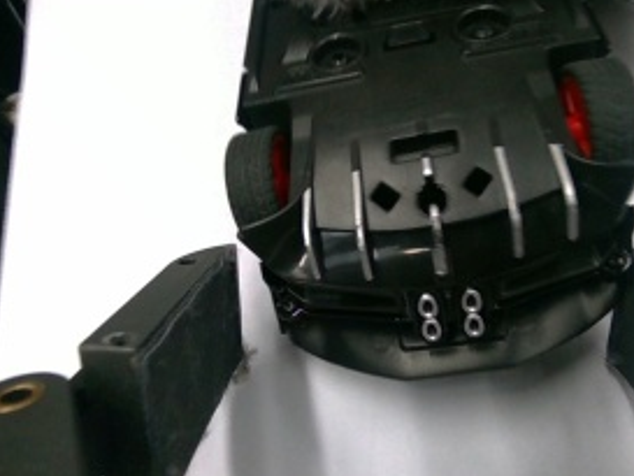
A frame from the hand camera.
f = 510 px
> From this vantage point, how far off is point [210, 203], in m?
0.131 m.
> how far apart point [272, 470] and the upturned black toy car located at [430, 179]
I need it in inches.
2.7 in.
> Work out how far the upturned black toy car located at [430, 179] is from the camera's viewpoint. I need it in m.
0.070 m.
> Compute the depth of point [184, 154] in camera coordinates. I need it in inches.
5.5 in.
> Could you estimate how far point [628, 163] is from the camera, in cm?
6.7 cm.
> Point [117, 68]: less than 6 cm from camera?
No.
